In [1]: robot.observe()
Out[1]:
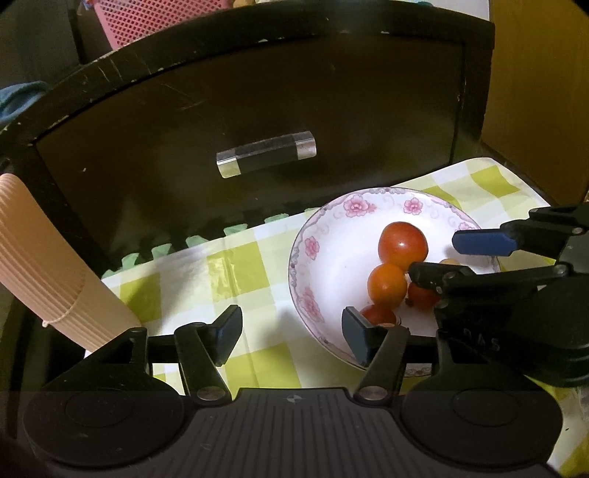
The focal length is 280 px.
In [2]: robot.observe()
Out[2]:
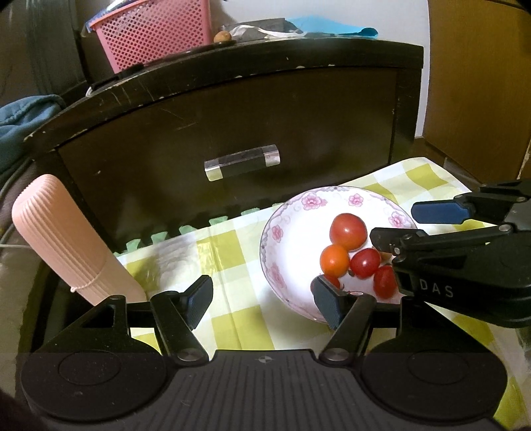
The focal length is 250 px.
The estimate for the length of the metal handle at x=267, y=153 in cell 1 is nine centimetres.
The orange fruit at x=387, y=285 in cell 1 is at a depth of twenty centimetres.
